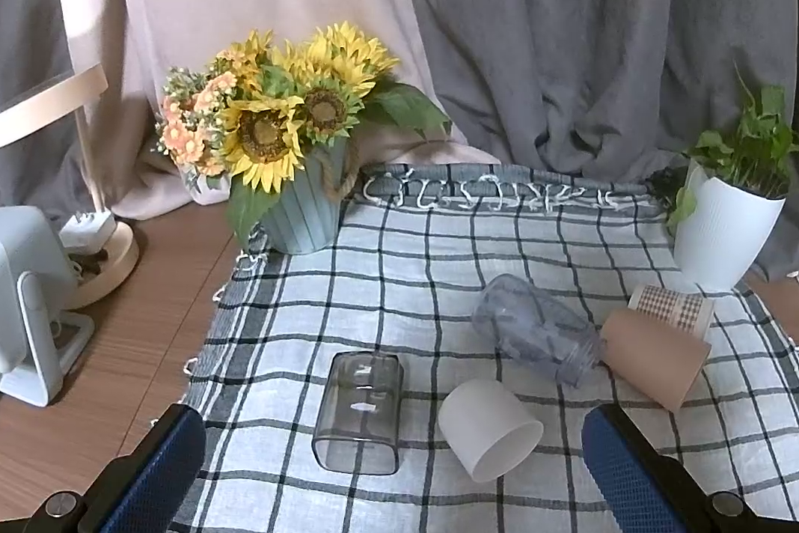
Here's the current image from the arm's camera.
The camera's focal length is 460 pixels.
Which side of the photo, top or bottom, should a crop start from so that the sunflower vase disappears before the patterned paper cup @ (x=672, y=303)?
Top
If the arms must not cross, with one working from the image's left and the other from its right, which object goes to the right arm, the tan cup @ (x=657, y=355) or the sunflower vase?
The tan cup
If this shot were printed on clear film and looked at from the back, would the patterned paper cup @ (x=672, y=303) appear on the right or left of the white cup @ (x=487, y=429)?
Left
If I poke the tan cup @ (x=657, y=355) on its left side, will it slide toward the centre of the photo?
No
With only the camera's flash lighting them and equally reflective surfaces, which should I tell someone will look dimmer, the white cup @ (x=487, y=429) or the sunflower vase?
The sunflower vase
